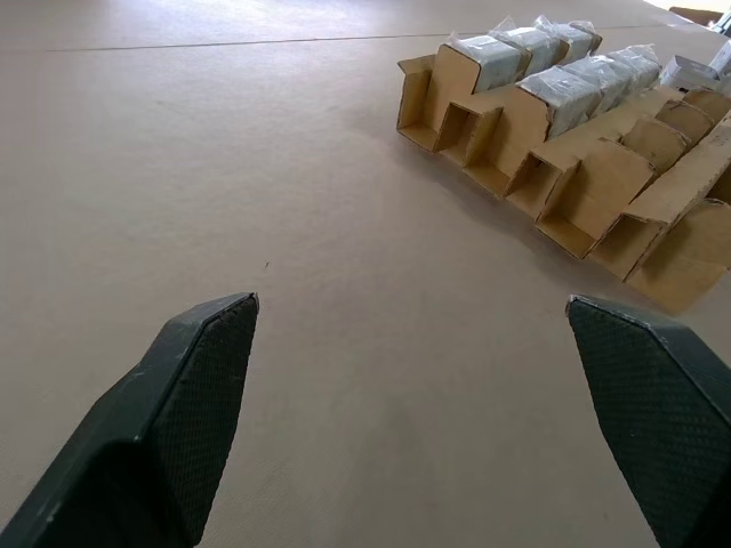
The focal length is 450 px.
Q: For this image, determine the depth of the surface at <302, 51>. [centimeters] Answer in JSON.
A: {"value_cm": 29.2}
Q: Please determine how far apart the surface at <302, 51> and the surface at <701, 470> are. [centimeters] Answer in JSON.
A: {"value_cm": 30.2}
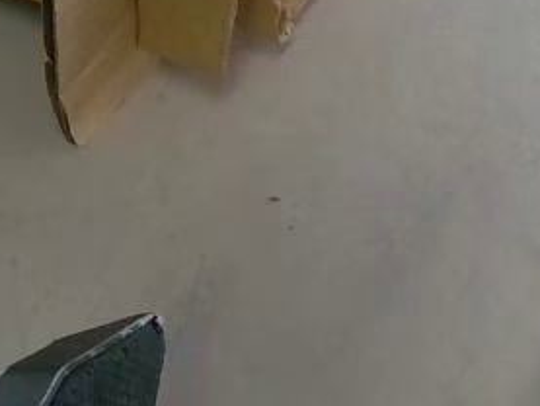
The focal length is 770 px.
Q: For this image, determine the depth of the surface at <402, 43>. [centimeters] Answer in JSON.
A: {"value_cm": 18.5}
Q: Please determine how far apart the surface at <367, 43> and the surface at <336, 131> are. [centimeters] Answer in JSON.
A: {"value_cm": 3.0}
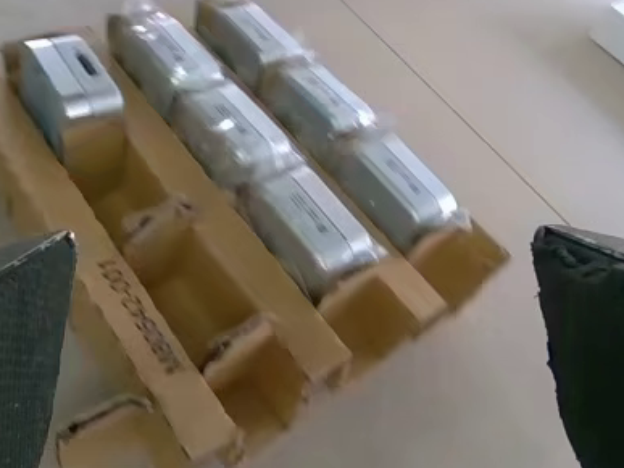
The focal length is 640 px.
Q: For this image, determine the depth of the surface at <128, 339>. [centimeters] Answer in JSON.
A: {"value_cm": 18.0}
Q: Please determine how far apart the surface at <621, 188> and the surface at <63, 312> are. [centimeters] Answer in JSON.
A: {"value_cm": 32.8}
